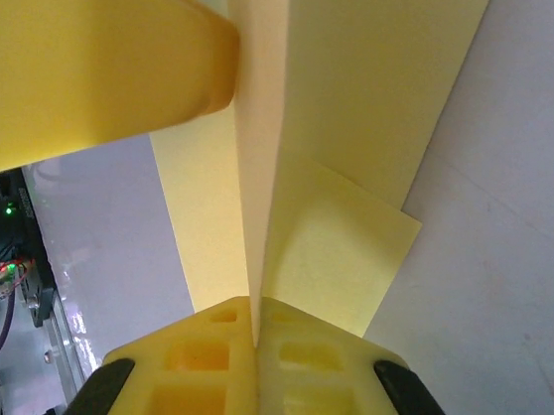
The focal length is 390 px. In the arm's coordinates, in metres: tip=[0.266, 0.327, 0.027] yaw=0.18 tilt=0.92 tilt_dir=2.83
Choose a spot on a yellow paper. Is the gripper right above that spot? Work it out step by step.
Yellow paper: at (338, 246)
Where the gripper would land: (290, 303)
Error right in the picture ≈ 0.014 m
Error up in the picture ≈ 0.018 m
Picture right, in the arm's axes = (cos(yaw), sin(yaw)) = (cos(0.18), sin(0.18)) = (0.984, 0.179)
Picture up, in the arm's axes = (-sin(yaw), cos(yaw)) = (-0.179, 0.984)
Move = error right × picture right + error up × picture up = 0.014 × (0.984, 0.179) + 0.018 × (-0.179, 0.984) = (0.011, 0.020) m
Goal = tip + move = (0.266, 0.327) + (0.011, 0.020) = (0.277, 0.347) m
Length of the move = √(0.011² + 0.020²) = 0.023 m
Lined up (within 0.02 m)? 0.023 ≥ 0.02, so no
